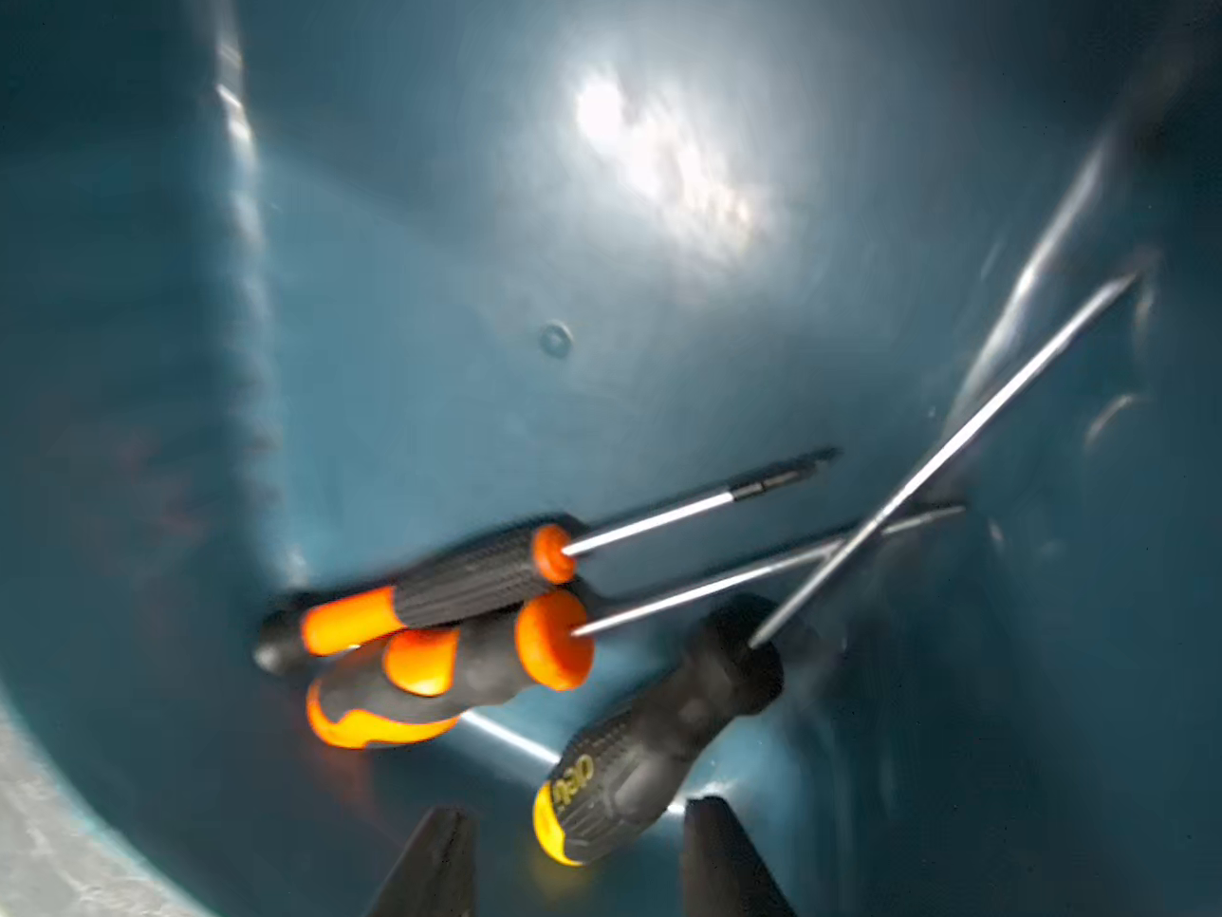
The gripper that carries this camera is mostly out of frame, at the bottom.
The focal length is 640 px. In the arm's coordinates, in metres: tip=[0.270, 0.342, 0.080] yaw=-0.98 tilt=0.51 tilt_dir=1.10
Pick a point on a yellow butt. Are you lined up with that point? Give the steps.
Yellow butt: pixel (549, 827)
Spot straight below the gripper: (621, 757)
Offset right in the image ≈ -0.019 m
Offset up in the image ≈ -0.021 m
Image right, in the arm's axes = (cos(yaw), sin(yaw)) = (cos(-0.98), sin(-0.98)) = (0.557, -0.830)
Image up, in the arm's axes = (-sin(yaw), cos(yaw)) = (0.830, 0.557)
Move = offset right × image right + offset up × image up = -0.019 × (0.557, -0.830) + (-0.021) × (0.830, 0.557) = (-0.028, 0.004) m
Goal = tip + move = (0.270, 0.342) + (-0.028, 0.004) = (0.242, 0.346) m
Length of the move = √((-0.028)² + 0.004²) = 0.028 m
Lined up (within 0.02 m)? 0.028 ≥ 0.02, so no
